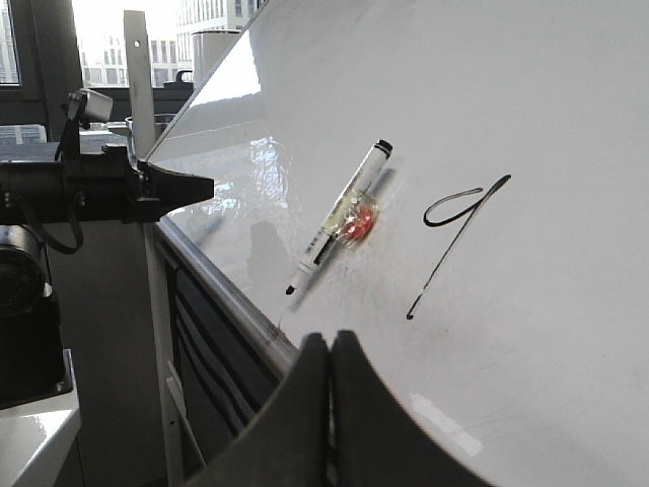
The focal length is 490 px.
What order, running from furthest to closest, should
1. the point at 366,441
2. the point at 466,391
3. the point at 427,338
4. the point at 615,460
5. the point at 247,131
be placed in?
the point at 247,131, the point at 427,338, the point at 466,391, the point at 615,460, the point at 366,441

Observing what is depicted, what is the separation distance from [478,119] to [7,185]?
0.369 metres

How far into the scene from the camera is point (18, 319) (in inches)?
18.50

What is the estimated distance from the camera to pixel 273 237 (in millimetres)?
451

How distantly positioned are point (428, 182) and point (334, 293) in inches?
3.99

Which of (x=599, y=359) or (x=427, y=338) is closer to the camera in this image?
(x=599, y=359)

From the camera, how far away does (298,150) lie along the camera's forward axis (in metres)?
0.485

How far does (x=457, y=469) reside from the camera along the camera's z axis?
6.1cm

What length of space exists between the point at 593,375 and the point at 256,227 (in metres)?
0.337

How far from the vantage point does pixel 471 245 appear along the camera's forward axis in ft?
0.901

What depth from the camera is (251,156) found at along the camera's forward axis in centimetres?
54.7

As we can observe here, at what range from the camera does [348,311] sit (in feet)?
1.081

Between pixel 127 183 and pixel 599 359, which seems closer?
pixel 599 359

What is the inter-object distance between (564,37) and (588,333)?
0.580 feet

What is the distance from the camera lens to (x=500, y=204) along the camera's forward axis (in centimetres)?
27.0

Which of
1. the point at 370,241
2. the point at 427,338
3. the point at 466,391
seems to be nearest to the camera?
the point at 466,391

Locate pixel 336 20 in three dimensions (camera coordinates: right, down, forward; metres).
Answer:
(0.009, -0.236, 0.556)

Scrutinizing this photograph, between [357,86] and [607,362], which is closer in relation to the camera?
[607,362]

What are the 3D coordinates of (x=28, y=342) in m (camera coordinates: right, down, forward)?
(-0.294, 0.107, 0.492)

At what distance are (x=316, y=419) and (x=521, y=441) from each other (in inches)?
6.42

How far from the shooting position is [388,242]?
330mm

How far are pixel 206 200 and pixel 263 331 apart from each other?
0.223 metres

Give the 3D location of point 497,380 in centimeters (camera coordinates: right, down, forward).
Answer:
(7.7, 6.7, 22.7)
